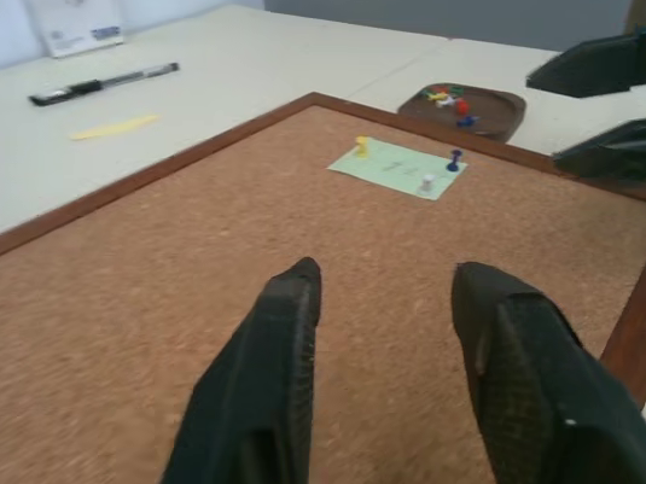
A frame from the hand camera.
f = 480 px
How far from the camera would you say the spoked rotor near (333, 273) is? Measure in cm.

No spoked rotor in view, so I can't say.

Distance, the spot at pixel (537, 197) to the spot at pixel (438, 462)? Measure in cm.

From the spot at pixel (537, 197) to the spot at pixel (438, 462) it is 17.2 cm.

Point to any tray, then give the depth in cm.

(463, 109), 36.5 cm

